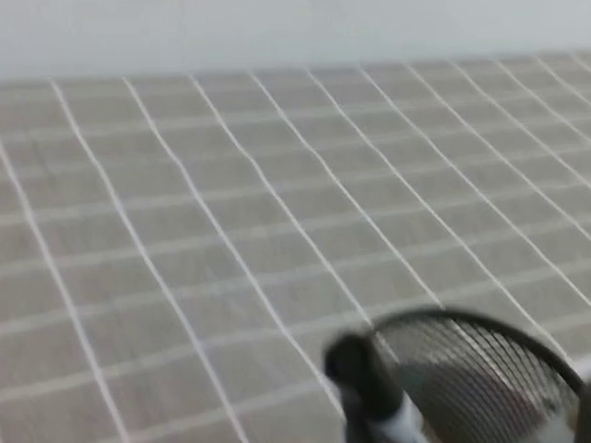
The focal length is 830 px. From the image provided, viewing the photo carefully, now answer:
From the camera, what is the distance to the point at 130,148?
53.3 centimetres

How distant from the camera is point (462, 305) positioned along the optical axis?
18.31 inches

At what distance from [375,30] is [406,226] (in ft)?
0.704

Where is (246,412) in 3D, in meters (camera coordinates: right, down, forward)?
(-0.023, 0.088, 0.379)

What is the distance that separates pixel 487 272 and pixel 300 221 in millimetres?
116

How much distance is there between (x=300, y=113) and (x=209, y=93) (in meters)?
0.067

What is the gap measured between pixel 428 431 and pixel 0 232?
0.257m

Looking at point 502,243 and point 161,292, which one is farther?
point 502,243

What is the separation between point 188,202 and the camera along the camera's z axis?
498 millimetres

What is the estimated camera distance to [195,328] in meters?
0.416

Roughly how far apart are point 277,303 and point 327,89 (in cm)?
24.6

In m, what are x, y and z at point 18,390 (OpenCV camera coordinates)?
(-0.122, 0.075, 0.371)

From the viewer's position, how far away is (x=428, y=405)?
319 millimetres

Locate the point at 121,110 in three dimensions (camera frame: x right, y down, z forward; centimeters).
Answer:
(-11.6, -7.4, 56.6)

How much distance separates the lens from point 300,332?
0.425 m

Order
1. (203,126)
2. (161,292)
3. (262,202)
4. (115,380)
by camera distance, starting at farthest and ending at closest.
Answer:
1. (203,126)
2. (262,202)
3. (161,292)
4. (115,380)

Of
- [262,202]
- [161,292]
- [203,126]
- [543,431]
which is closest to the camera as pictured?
[543,431]

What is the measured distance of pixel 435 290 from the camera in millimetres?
471

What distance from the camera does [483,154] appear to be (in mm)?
604

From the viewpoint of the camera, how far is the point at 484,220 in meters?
0.537

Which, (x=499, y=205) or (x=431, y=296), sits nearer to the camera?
(x=431, y=296)

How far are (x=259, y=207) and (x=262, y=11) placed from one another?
177mm
